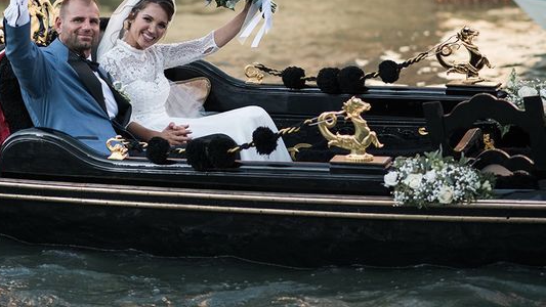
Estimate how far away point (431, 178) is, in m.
4.93
